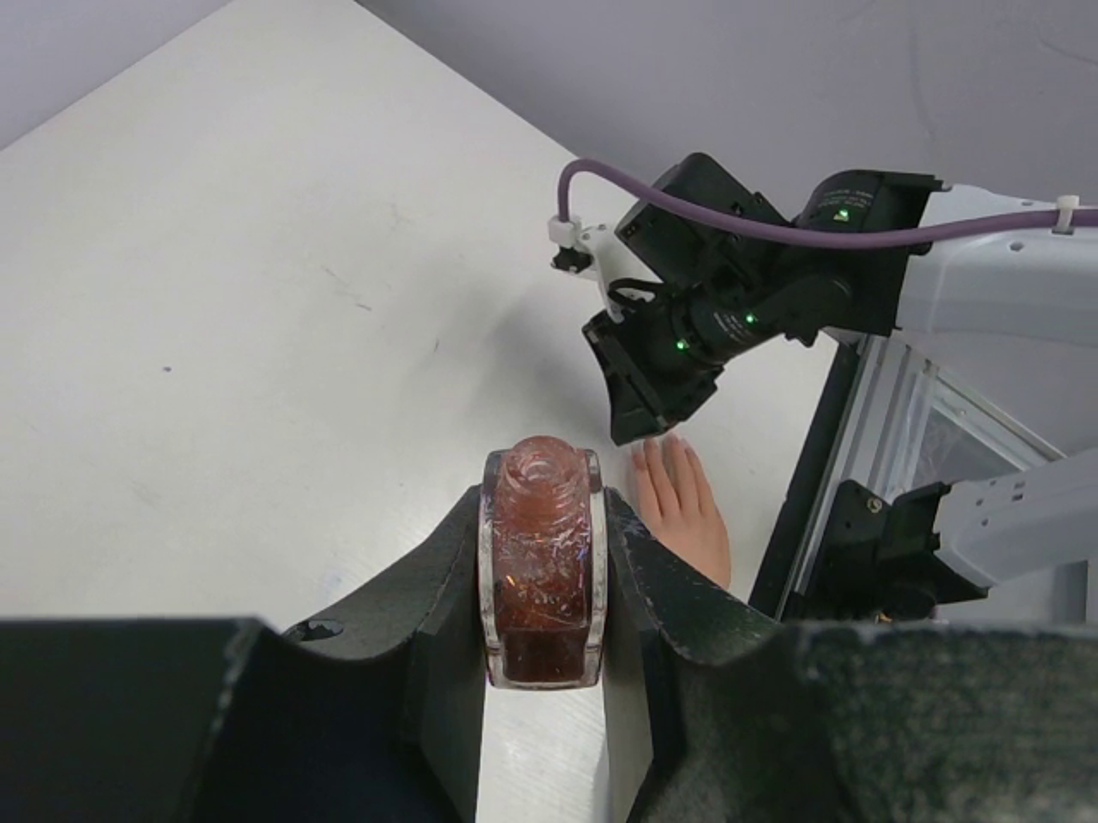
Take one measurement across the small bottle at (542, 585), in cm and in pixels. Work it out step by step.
Physical size ≈ 4.7 cm
Endpoints: (542, 438), (542, 688)
Size in pixels = 688 - 438 = 250 px
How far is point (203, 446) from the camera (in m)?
0.479
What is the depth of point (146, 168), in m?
0.539
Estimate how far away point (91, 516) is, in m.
0.440
